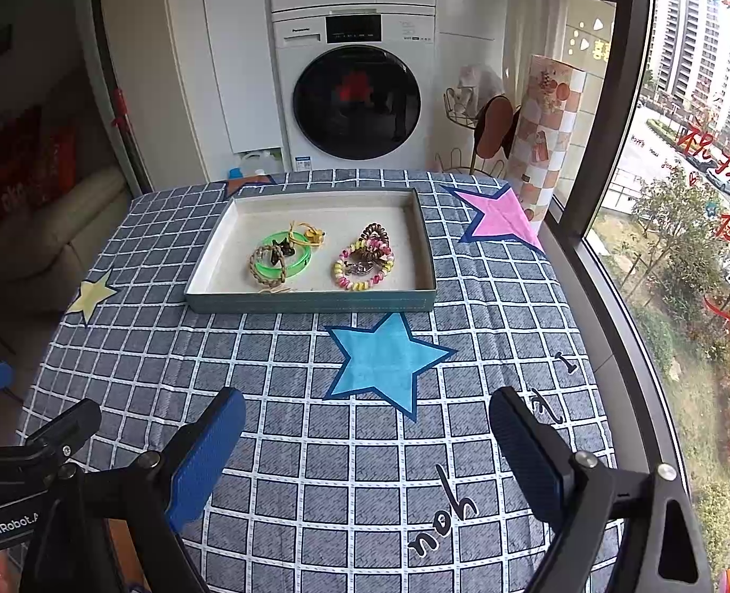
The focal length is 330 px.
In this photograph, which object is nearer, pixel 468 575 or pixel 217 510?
pixel 468 575

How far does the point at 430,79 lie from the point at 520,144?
0.494 m

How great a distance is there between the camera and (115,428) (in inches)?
10.60

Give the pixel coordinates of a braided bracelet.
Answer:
[262, 268]

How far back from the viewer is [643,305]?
88.6 centimetres

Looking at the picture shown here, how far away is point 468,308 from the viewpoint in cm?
36.8

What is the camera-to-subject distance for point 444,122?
1.203m

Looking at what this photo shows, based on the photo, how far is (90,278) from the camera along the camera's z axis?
42.7cm

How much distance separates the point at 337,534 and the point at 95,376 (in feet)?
1.160

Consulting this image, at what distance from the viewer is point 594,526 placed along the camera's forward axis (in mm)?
42

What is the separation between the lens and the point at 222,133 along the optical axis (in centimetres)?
118.6

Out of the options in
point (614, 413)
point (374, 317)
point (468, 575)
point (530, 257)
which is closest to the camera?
point (468, 575)

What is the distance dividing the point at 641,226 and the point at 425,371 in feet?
4.964

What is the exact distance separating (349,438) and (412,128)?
1.239 meters

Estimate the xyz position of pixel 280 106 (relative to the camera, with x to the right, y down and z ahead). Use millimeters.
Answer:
(-349, -785, 1157)

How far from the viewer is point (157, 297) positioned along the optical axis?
0.397m

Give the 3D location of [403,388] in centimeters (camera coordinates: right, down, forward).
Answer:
(3.8, 8.9, 31.1)

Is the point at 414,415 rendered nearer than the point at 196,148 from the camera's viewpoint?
Yes
